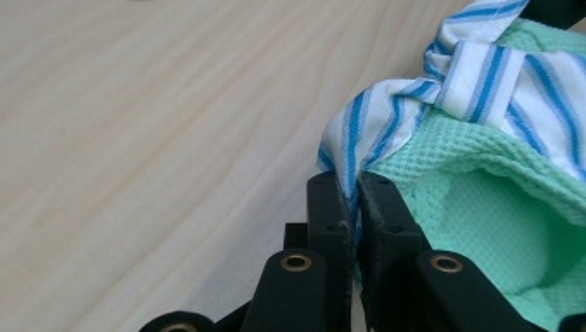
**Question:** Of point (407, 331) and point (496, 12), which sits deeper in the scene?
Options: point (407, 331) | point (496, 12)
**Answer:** point (496, 12)

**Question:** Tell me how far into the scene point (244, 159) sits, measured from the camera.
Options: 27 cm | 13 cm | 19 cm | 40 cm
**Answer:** 19 cm

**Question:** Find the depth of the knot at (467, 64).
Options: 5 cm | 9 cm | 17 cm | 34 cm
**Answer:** 9 cm

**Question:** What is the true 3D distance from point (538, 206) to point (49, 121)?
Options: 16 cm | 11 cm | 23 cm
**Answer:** 23 cm

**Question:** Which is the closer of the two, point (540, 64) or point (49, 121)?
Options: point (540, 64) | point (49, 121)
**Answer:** point (540, 64)

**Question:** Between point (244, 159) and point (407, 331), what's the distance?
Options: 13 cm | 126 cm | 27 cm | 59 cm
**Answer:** 13 cm

